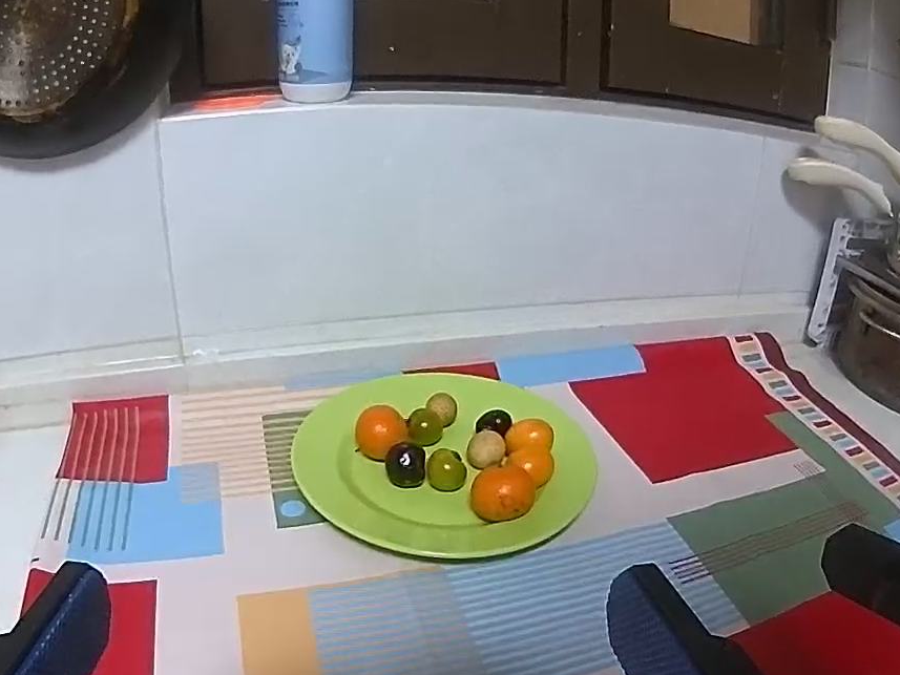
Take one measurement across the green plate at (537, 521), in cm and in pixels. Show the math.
True size: about 21.9 cm
Edges: (290, 467), (598, 467)
Apparent size = 598 - 290 = 308 px
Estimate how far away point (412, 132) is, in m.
0.484
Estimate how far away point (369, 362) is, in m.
0.563
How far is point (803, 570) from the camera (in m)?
0.354
